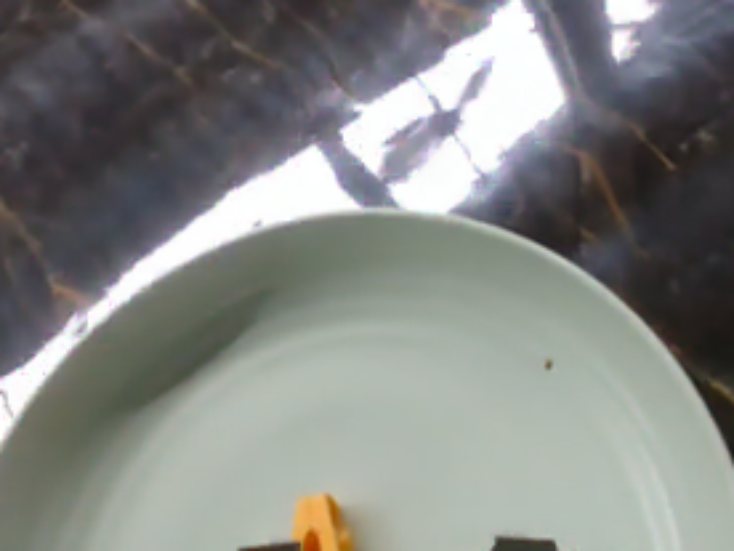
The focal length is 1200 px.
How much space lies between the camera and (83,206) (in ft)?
1.268

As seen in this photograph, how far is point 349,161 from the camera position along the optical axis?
14.33 inches

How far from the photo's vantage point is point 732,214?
31.9 cm

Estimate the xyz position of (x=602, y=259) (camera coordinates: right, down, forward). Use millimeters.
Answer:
(64, -4, 325)

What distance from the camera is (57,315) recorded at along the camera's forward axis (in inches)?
14.60

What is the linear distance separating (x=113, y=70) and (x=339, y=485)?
0.567ft

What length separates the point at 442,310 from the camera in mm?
321

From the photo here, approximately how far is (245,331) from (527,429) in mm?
84

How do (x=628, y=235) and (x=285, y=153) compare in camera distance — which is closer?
(x=628, y=235)

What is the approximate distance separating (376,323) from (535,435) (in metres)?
0.054

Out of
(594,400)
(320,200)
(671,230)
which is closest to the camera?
(594,400)

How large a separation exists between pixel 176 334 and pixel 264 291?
1.06 inches

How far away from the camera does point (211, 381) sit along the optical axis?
0.336 m

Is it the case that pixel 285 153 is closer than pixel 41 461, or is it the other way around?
pixel 41 461

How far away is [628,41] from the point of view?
0.352 meters

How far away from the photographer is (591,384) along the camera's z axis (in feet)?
0.986

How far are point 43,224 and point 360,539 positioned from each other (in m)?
0.153

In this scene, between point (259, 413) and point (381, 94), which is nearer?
point (259, 413)

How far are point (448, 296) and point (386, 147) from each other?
0.206 feet

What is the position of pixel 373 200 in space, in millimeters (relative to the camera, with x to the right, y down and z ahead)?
(2, -22, 355)

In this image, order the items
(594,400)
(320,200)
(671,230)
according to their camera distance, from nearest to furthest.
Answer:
(594,400), (671,230), (320,200)

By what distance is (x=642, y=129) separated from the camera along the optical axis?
13.32 inches

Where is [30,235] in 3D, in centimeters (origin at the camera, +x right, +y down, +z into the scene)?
(-10.7, -1.3, 38.7)
